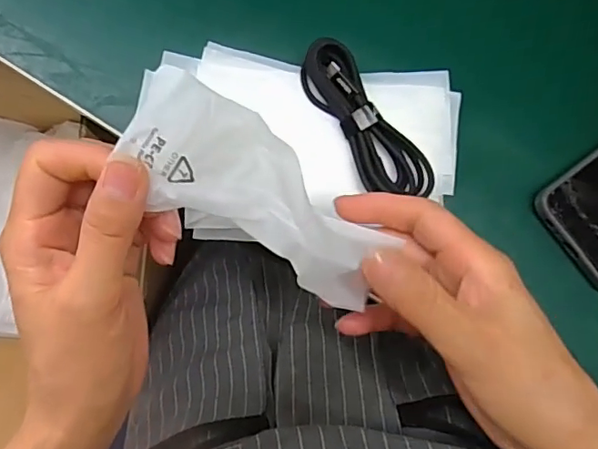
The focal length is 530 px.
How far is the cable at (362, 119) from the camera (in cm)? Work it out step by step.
Opposite edges: (315, 40), (426, 196)
Real size: about 12.2 cm
Apparent size = sqrt((426 - 315)^2 + (196 - 40)^2) = 191 px
Distance = focal length * real size / apparent size = 530 * 12.2 / 191 = 33.9 cm
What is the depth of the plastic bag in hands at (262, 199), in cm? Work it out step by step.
Opposite edges: (139, 95), (400, 246)
Real size: about 12.3 cm
Apparent size = sqrt((400 - 139)^2 + (246 - 95)^2) = 302 px
Distance = focal length * real size / apparent size = 530 * 12.3 / 302 = 21.6 cm
